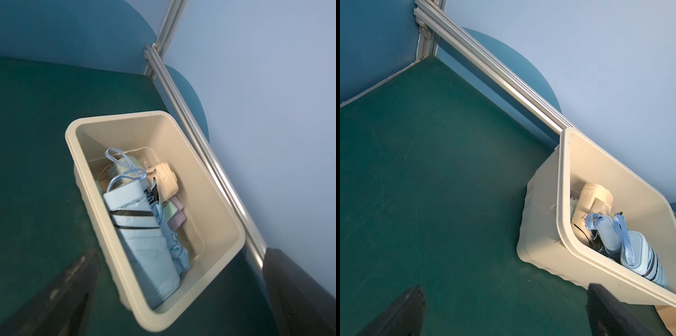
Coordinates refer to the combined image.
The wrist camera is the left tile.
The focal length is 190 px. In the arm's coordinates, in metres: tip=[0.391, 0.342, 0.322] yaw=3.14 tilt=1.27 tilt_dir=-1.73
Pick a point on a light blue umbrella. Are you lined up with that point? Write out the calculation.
Light blue umbrella: at (144, 244)
Where the gripper would land, going straight down: (86, 324)
Offset right in the image ≈ 0.036 m
Offset up in the image ≈ 0.073 m
Image right, in the arm's axes = (cos(yaw), sin(yaw)) = (cos(3.14), sin(3.14)) = (-1.000, 0.002)
Image up, in the arm's axes = (-sin(yaw), cos(yaw)) = (-0.002, -1.000)
Move = offset right · image right + offset up · image up = 0.036 · (-1.000, 0.002) + 0.073 · (-0.002, -1.000) = (-0.036, -0.073) m
New position = tip + move = (0.391, 0.342) + (-0.036, -0.073) = (0.355, 0.269) m
Distance to move = √((-0.036)² + (-0.073)²) = 0.081 m
Lined up (within 0.02 m)? 0.081 ≥ 0.02, so no
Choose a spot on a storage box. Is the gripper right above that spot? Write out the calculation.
Storage box: at (117, 117)
Where the gripper would land, going straight down: (86, 324)
Offset right in the image ≈ -0.053 m, after correcting for the viewing angle (in raw pixels, the point is right of the landing spot)
Offset up in the image ≈ 0.257 m
Image right, in the arm's axes = (cos(yaw), sin(yaw)) = (cos(3.14), sin(3.14)) = (-1.000, 0.002)
Image up, in the arm's axes = (-sin(yaw), cos(yaw)) = (-0.002, -1.000)
Move = offset right · image right + offset up · image up = -0.053 · (-1.000, 0.002) + 0.257 · (-0.002, -1.000) = (0.052, -0.257) m
New position = tip + move = (0.391, 0.342) + (0.052, -0.257) = (0.443, 0.085) m
Distance to move = √(0.052² + (-0.257)²) = 0.262 m
Lined up (within 0.02 m)? 0.262 ≥ 0.02, so no
